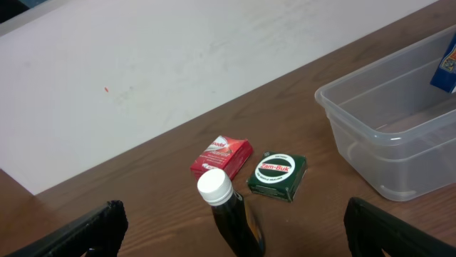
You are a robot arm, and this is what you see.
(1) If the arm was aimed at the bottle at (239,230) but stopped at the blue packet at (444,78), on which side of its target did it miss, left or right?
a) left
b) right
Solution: b)
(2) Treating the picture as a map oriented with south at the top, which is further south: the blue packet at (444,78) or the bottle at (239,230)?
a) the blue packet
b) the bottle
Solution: a)
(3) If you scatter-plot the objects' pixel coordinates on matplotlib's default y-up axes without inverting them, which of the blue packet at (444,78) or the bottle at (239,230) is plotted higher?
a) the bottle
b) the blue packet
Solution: a)
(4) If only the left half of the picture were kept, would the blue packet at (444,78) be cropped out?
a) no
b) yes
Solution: b)
